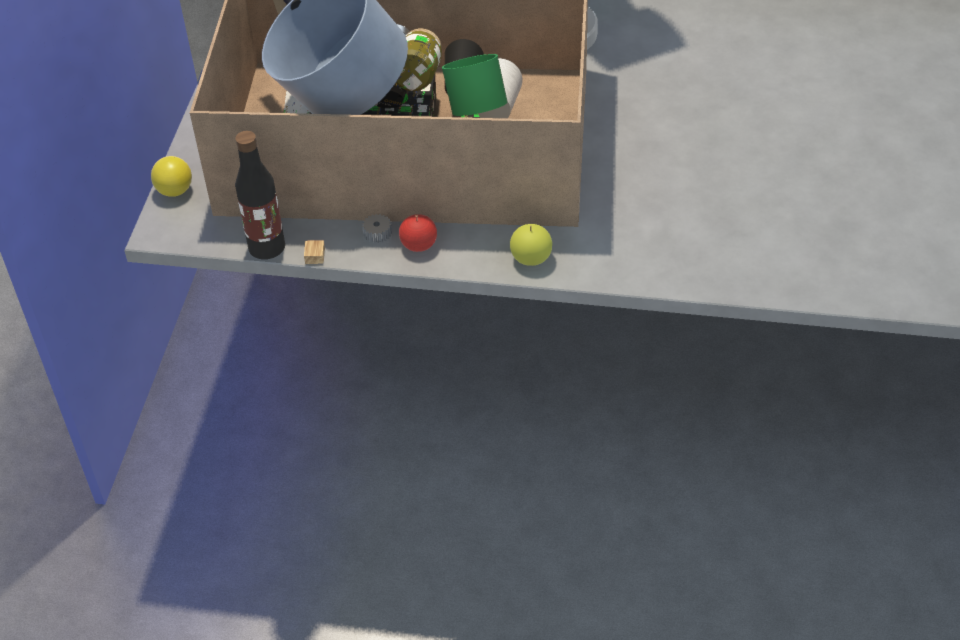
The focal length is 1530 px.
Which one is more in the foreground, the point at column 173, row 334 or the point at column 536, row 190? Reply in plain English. The point at column 536, row 190 is closer to the camera.
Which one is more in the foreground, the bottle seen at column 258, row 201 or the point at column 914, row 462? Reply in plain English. The bottle seen at column 258, row 201 is closer to the camera.
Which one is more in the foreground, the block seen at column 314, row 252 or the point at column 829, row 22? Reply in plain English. The block seen at column 314, row 252 is closer to the camera.
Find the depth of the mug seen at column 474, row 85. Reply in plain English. It's 2.38 m away.
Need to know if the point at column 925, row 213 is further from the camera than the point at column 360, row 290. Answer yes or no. no
